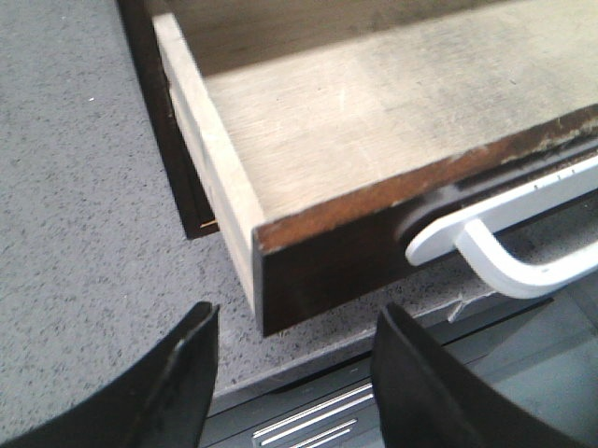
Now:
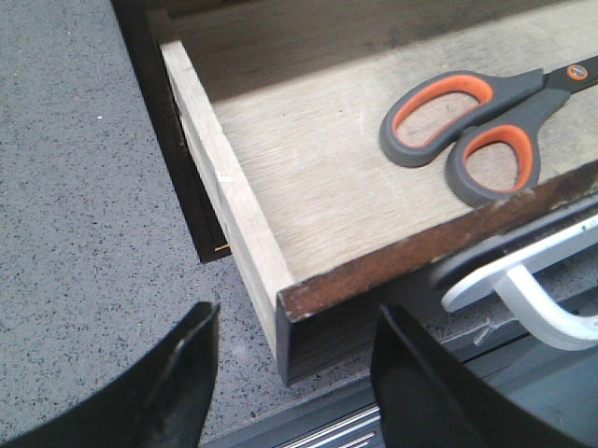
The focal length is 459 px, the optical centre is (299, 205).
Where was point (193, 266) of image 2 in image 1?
[180, 242]
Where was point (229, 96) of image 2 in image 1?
[217, 72]
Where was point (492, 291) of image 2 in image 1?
[454, 247]
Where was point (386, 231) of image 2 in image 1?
hidden
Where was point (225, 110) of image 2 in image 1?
[213, 85]
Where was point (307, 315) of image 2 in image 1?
[278, 248]
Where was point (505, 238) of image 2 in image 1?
[462, 193]
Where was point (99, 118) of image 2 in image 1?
[91, 99]
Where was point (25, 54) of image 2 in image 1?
[18, 37]
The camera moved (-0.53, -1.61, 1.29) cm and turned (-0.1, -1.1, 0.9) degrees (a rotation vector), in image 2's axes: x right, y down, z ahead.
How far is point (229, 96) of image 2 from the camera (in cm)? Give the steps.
Match in image 1: (217, 72)
Lens distortion: small
With the camera's turn undone = (217, 72) rotated by (0.1, 1.1, -0.9) degrees = (224, 73)
Shift in y = 73 - 96 = -23 px
Pixels from centre = 73 - 205 = -132 px
Depth = (focal length × move down - pixels from centre × move ahead) / shift = (459 × (-1.61) - (-132) × 1.29) / (-23) = (-738.99 - (-170.28)) / (-23) = -568.71 / (-23) = 24.7 cm
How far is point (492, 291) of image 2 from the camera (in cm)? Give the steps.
Match in image 1: (454, 247)
Lens distortion: small
With the camera's turn undone = (454, 247) rotated by (0.1, 1.1, -0.9) degrees = (464, 244)
Shift in y = 244 - 291 = -47 px
Pixels from centre = 244 - 205 = 39 px
Depth = (focal length × move down - pixels from centre × move ahead) / shift = (459 × (-1.61) - 39 × 1.29) / (-47) = (-738.99 - 50.31) / (-47) = -789.3 / (-47) = 16.8 cm
